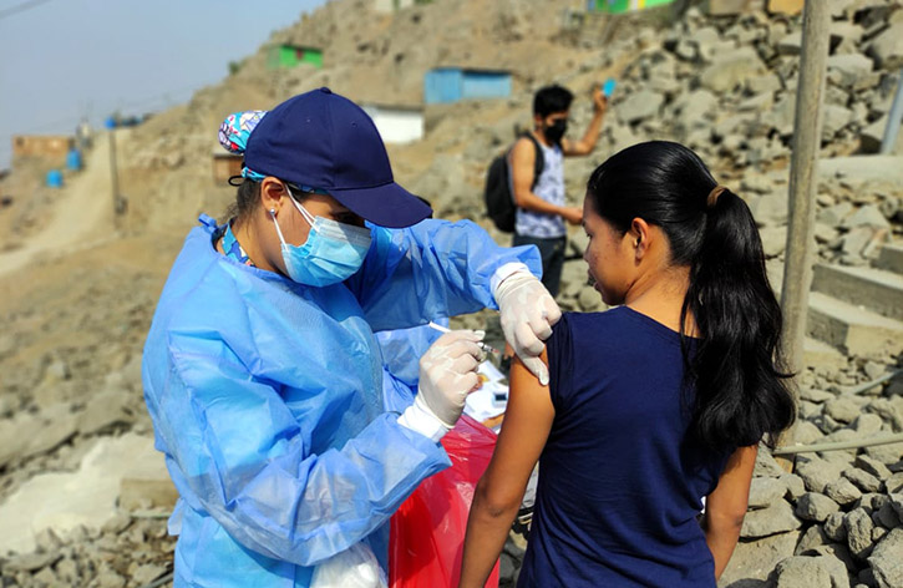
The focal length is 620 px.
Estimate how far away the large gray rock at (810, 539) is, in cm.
212.9
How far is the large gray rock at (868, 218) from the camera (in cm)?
456.2
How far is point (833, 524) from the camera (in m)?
2.070
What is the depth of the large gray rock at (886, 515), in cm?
192.5
